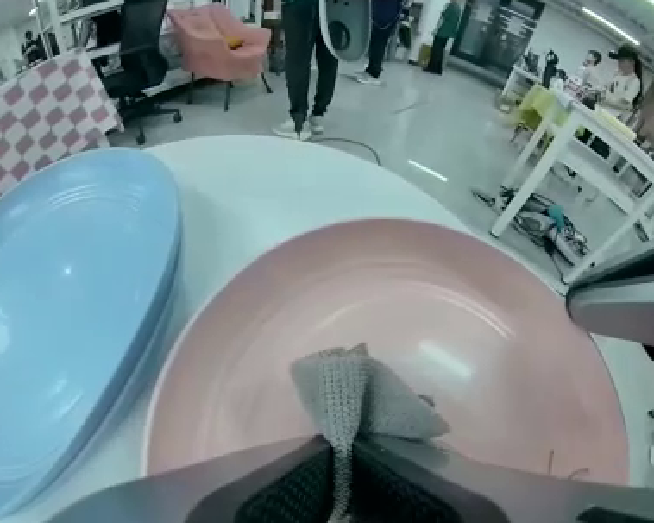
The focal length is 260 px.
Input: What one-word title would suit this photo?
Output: Tableware
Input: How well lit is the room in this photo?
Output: Brightly lit
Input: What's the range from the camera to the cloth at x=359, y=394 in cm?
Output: roughly 8.8cm
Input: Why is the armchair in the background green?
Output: The armchair in the background is actually pink, not green.
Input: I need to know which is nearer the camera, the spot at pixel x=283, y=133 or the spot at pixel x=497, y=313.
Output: the spot at pixel x=497, y=313
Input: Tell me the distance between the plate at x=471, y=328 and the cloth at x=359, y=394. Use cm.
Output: roughly 10.9cm
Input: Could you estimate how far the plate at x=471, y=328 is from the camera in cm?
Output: roughly 15.6cm
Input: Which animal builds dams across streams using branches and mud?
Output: The beaver
